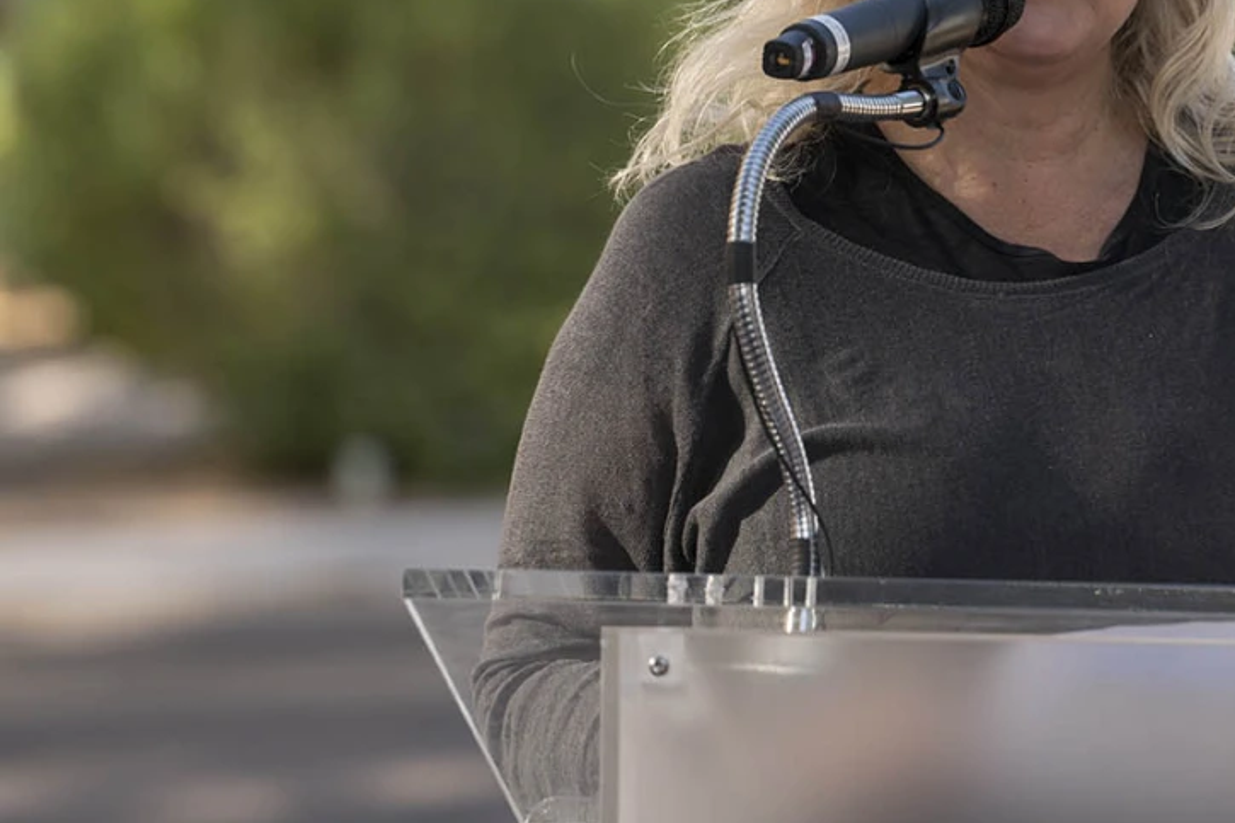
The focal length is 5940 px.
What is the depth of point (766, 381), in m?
4.344
